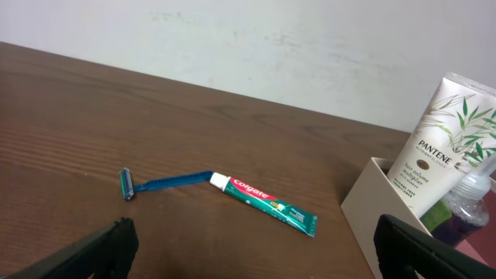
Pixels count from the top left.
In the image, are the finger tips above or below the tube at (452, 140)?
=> Below.
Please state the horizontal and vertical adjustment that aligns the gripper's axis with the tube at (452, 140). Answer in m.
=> 0.189 m right; 0.031 m down.
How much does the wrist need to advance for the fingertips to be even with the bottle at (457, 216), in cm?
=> 12.4 cm.
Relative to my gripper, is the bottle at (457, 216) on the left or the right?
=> Right.
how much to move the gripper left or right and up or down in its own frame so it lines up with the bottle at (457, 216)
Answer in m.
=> 0.212 m right; 0.110 m down.
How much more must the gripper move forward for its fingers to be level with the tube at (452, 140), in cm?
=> 13.9 cm.
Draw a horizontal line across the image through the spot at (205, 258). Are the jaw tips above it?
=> Yes.
